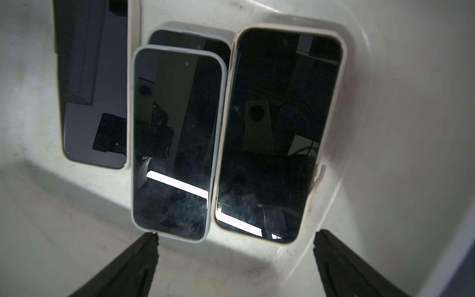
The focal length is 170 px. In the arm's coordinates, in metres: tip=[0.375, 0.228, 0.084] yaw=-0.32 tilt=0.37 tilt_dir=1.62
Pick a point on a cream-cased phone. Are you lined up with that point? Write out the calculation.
Cream-cased phone: at (277, 133)
Where the gripper would land: (243, 203)
Gap right in the image: about 0.026 m
Gap up in the image: about 0.056 m
Image right, in the arm's axes = (cos(yaw), sin(yaw)) = (cos(-0.32), sin(-0.32)) = (0.949, -0.315)
Image up, in the arm's axes = (-sin(yaw), cos(yaw)) = (0.315, 0.949)
Move = gap right * image right + gap up * image up = 0.026 * (0.949, -0.315) + 0.056 * (0.315, 0.949) = (0.042, 0.045) m
New position = tip + move = (0.375, 0.228) + (0.042, 0.045) = (0.417, 0.273) m
Distance to move = sqrt(0.042^2 + 0.045^2) = 0.062 m
Lined up (within 0.02 m)? 0.062 >= 0.02, so no
